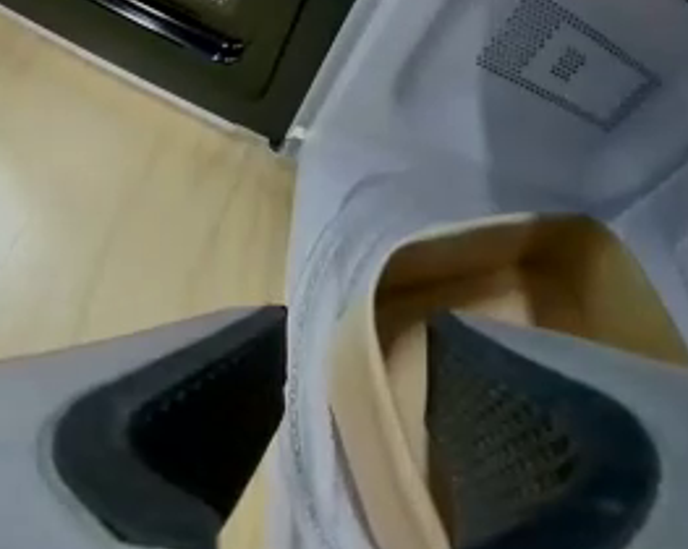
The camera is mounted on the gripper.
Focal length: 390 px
The range from the camera to the surface at 438,105 is twenty-two centimetres.
The distance between the lens and the surface at 464,11 is seventeen centimetres.
Between the surface at 257,152 and the surface at 422,35, the greater distance from the camera belongs to the surface at 257,152.
Measured from the camera, the farther of the surface at 56,79 and the surface at 409,3 is the surface at 56,79.
Taking depth into account, the surface at 257,152 and the surface at 409,3 are fourteen centimetres apart.
